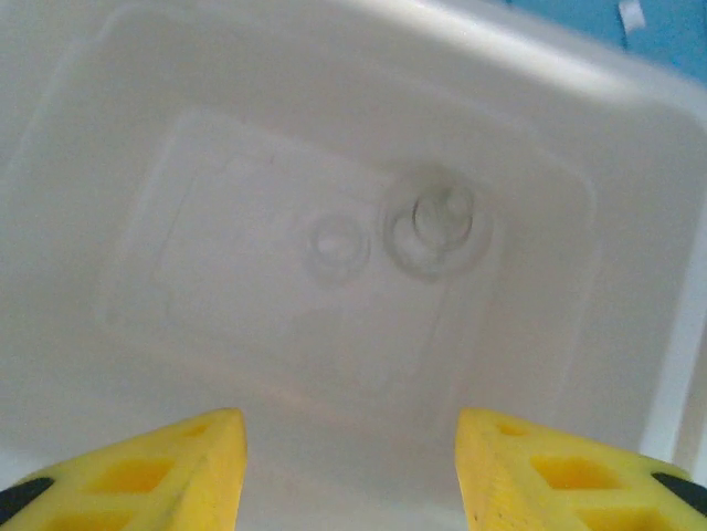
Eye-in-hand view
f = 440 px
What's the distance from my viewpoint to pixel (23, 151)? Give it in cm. Approx. 21.3 cm
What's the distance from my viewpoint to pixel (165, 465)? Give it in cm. Approx. 6.9 cm
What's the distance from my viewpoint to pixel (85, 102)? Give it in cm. Approx. 23.9 cm
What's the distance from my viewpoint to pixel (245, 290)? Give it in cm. Approx. 32.4 cm
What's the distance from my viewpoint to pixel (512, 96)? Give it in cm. Approx. 19.0 cm
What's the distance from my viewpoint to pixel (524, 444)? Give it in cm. Approx. 7.2 cm
